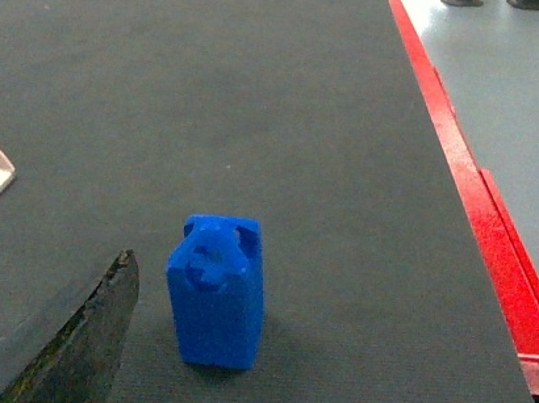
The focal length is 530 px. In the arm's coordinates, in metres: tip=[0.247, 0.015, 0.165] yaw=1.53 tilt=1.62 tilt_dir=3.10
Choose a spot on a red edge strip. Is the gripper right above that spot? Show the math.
Red edge strip: at (464, 188)
Going straight down, the gripper lands: below the image
Error right in the image ≈ 0.144 m
Error up in the image ≈ 0.342 m
Image right, in the arm's axes = (cos(yaw), sin(yaw)) = (cos(1.53), sin(1.53)) = (0.041, 0.999)
Image up, in the arm's axes = (-sin(yaw), cos(yaw)) = (-0.999, 0.041)
Move = error right · image right + error up · image up = 0.144 · (0.041, 0.999) + 0.342 · (-0.999, 0.041) = (-0.336, 0.158) m
Target = tip + move = (0.247, 0.015) + (-0.336, 0.158) = (-0.089, 0.173) m
Length of the move = √((-0.336)² + 0.158²) = 0.371 m
Lined up (within 0.02 m)? 0.371 ≥ 0.02, so no
